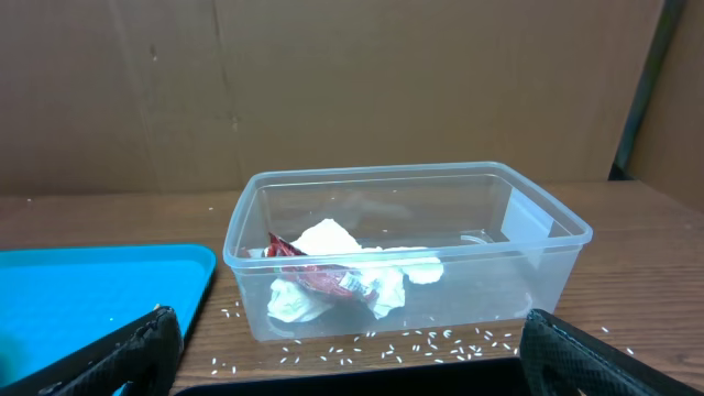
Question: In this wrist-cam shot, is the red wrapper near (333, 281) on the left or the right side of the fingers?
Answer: left

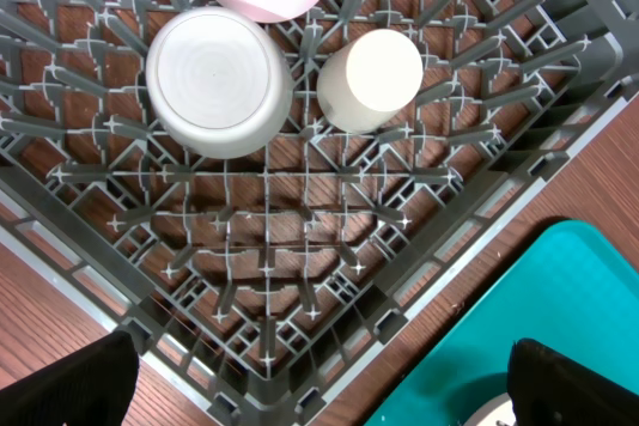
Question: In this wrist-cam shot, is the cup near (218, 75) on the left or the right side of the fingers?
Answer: left

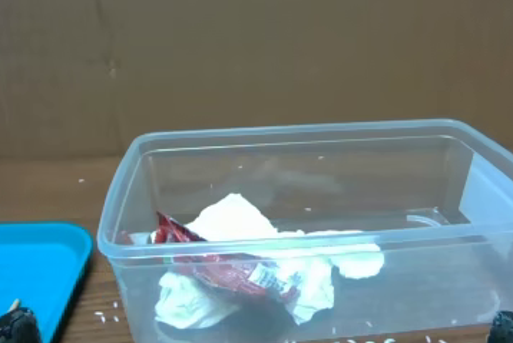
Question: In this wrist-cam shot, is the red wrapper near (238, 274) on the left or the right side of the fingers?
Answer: left

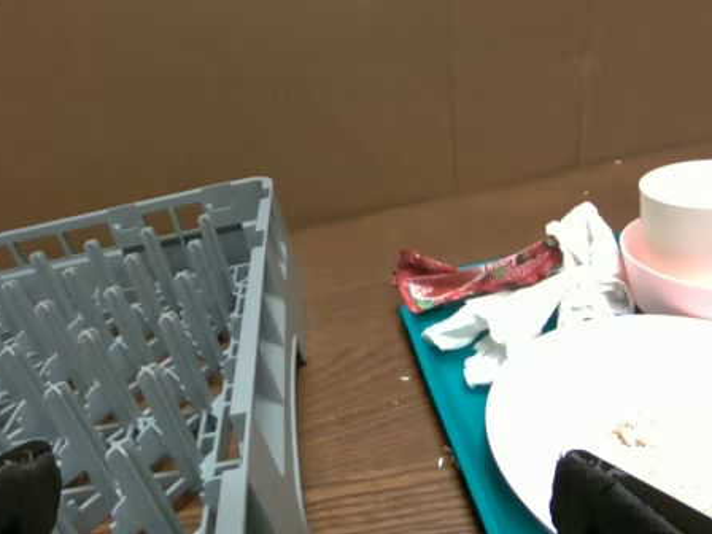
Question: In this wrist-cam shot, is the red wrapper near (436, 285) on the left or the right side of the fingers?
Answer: right

